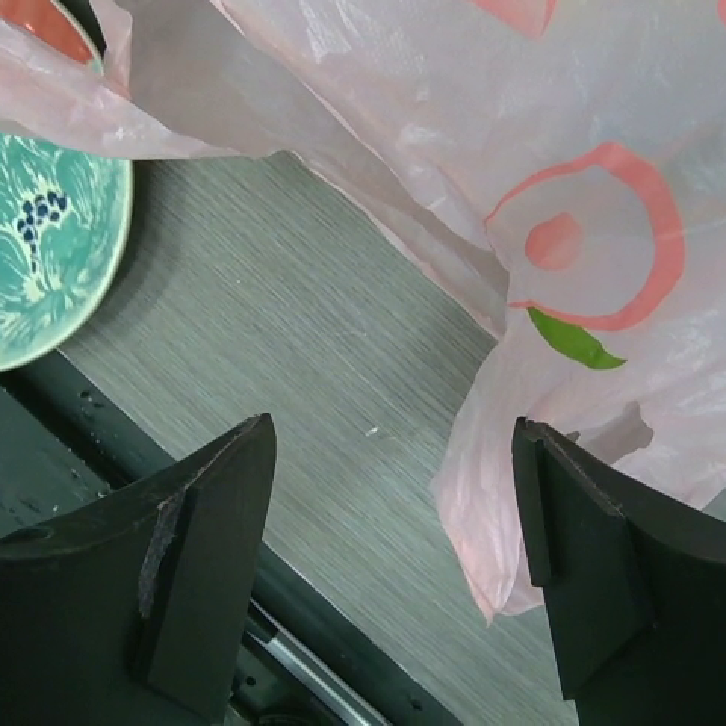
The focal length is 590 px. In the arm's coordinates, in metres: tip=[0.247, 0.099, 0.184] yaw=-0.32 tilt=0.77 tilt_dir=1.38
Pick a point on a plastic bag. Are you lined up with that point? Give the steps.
Plastic bag: at (602, 182)
Where the gripper would land if it went straight down: (439, 361)
Offset right in the picture ≈ 0.058 m
Offset up in the picture ≈ 0.070 m
Picture right, in the arm's axes = (cos(yaw), sin(yaw)) = (cos(-0.32), sin(-0.32)) = (0.949, -0.315)
Picture up, in the arm's axes = (-sin(yaw), cos(yaw)) = (0.315, 0.949)
Move = offset right * picture right + offset up * picture up = 0.058 * (0.949, -0.315) + 0.070 * (0.315, 0.949) = (0.077, 0.048) m
Goal = tip + move = (0.247, 0.099) + (0.077, 0.048) = (0.324, 0.147) m
Distance to move = sqrt(0.077^2 + 0.048^2) = 0.091 m
Lined up (within 0.02 m)? 0.091 >= 0.02, so no
